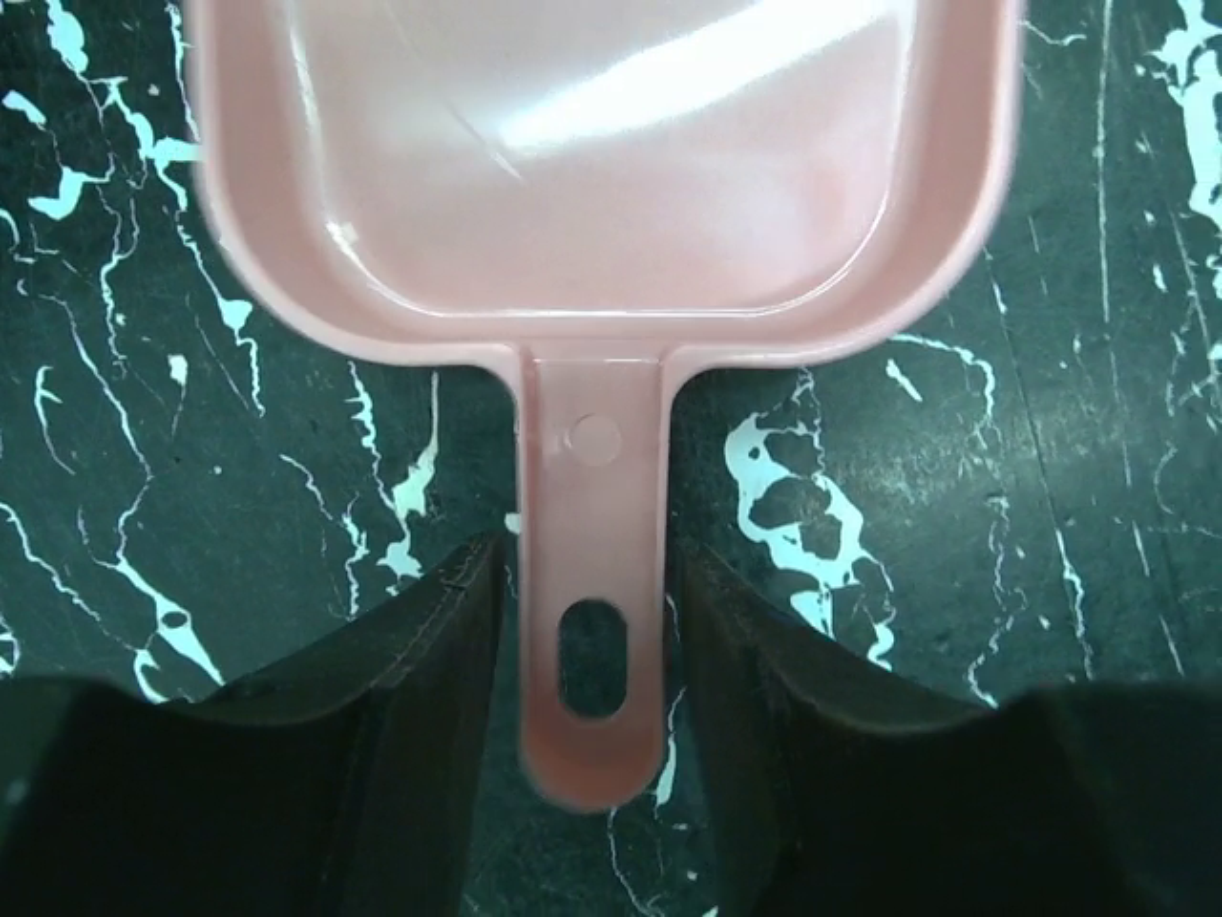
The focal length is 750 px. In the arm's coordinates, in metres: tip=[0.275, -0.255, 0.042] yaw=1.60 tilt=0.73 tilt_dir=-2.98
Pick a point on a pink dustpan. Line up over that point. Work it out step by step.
Pink dustpan: pixel (596, 201)
Spot straight below the gripper: (587, 555)
Offset right in the image ~ -0.001 m
Offset up in the image ~ 0.071 m
Image right, in the arm's axes = (cos(yaw), sin(yaw)) = (cos(1.60), sin(1.60)) = (-0.029, 1.000)
Image up, in the arm's axes = (-sin(yaw), cos(yaw)) = (-1.000, -0.029)
Move = offset right * image right + offset up * image up = -0.001 * (-0.029, 1.000) + 0.071 * (-1.000, -0.029) = (-0.071, -0.003) m
New position = tip + move = (0.275, -0.255) + (-0.071, -0.003) = (0.204, -0.258) m
Length of the move = sqrt((-0.071)**2 + (-0.003)**2) = 0.071 m
Lined up already (within 0.02 m)? 0.071 >= 0.02, so no
